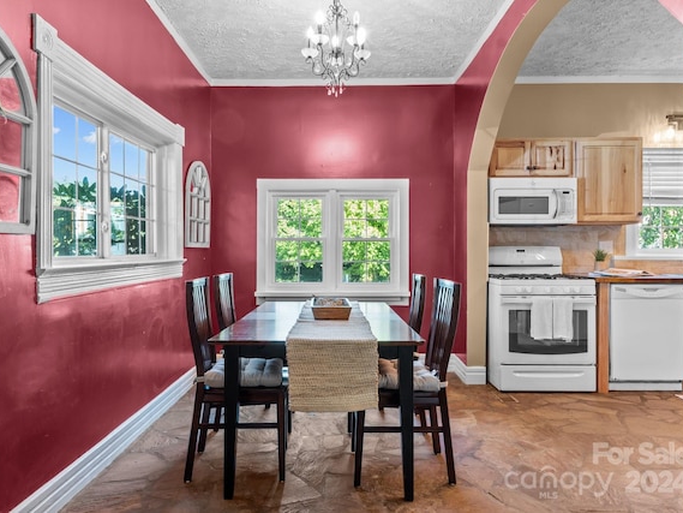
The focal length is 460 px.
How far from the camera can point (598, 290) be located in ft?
12.5

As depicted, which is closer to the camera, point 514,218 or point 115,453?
point 115,453

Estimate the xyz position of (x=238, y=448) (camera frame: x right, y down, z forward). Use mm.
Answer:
(-601, 1117, 2668)

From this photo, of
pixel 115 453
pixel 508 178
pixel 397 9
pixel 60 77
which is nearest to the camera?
pixel 60 77

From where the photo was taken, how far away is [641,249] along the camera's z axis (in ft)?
14.7

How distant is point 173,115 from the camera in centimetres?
354

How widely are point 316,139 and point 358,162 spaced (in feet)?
1.52

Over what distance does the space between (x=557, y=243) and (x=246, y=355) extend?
347cm

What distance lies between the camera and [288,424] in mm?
2797

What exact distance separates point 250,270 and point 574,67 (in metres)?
3.54

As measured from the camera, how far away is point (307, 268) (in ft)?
14.9

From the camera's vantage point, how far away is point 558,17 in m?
3.40

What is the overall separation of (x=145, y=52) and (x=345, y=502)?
9.64 ft

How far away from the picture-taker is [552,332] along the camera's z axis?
372 centimetres

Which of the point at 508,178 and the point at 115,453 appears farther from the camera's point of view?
the point at 508,178

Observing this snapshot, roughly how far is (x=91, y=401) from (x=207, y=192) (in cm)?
233

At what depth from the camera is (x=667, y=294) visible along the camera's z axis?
377cm

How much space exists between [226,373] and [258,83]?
3249 millimetres

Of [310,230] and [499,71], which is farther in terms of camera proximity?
[310,230]

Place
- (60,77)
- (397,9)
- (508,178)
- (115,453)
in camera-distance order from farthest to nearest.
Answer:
(508,178)
(397,9)
(115,453)
(60,77)

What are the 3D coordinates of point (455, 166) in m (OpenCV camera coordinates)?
(1.09, -0.86, 4.42)

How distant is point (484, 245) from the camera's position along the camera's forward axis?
404 cm

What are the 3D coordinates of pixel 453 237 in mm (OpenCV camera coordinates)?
(1077, -186, 4476)
